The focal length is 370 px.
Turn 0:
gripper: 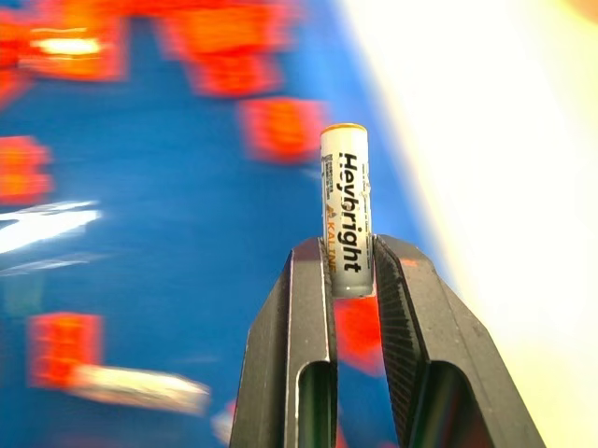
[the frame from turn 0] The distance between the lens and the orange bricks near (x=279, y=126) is 21 cm.
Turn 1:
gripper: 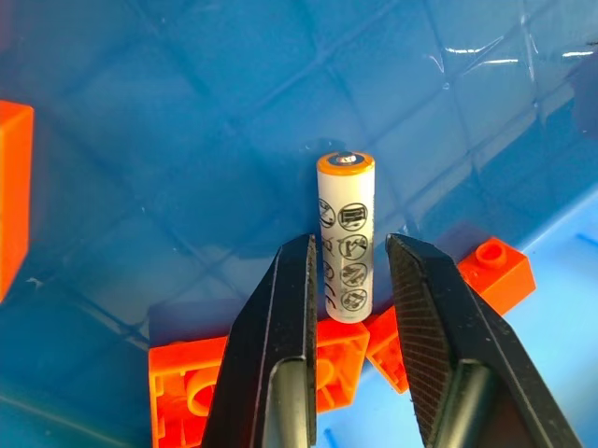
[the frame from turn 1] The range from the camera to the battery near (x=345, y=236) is 9 cm.
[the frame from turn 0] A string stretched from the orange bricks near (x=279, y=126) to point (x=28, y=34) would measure 15 cm.
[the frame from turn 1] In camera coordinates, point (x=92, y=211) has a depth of 8 cm.
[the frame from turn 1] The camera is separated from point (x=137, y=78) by 7 cm.
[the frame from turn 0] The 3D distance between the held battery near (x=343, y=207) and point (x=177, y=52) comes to 18 cm.
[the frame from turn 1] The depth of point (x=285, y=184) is 9 cm.
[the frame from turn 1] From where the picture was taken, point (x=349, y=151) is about 9 cm away.
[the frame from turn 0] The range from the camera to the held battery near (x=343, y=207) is 10 cm.
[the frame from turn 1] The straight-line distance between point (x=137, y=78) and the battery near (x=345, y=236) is 6 cm.
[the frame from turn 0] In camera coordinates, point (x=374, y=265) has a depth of 10 cm.
